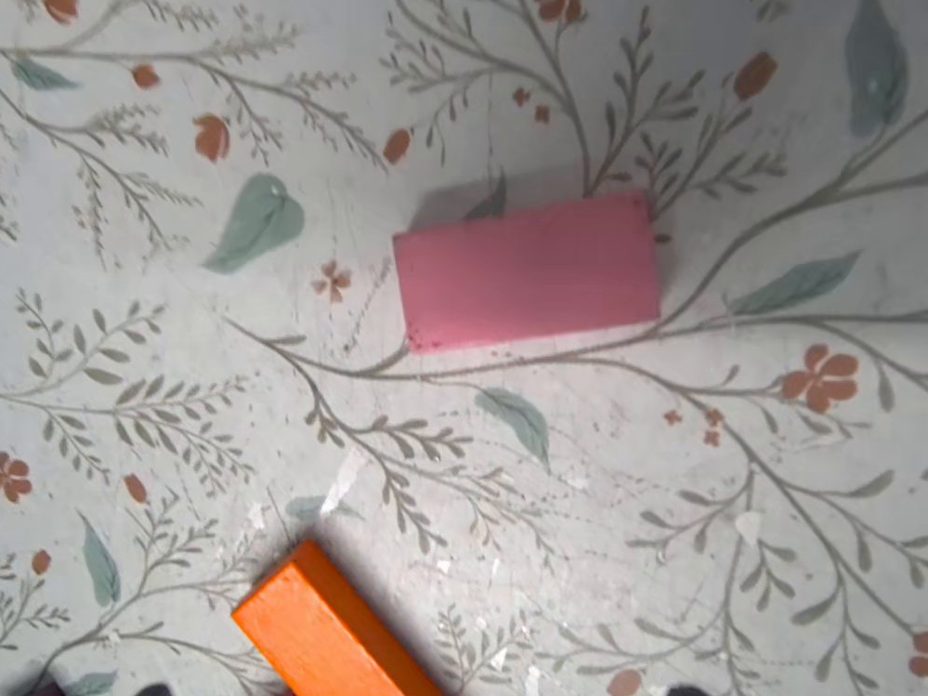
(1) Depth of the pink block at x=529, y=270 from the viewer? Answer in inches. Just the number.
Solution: 5.8
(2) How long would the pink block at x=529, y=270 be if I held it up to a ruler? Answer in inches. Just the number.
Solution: 2.4
